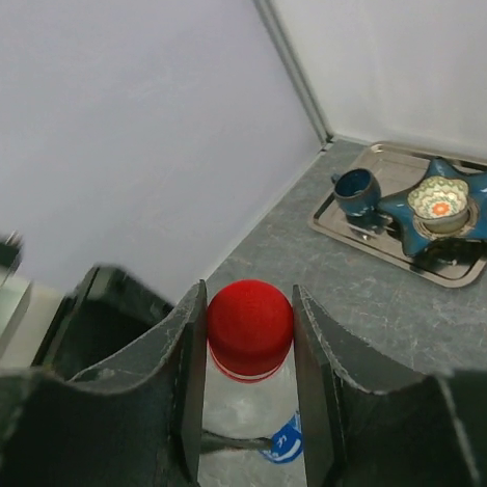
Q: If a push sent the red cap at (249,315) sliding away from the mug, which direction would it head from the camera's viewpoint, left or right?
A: left
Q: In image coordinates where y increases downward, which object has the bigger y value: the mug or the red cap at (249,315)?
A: the red cap
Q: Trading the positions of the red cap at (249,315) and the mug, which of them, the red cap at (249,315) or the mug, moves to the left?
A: the mug
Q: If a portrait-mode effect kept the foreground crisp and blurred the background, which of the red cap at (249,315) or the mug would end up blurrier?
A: the mug
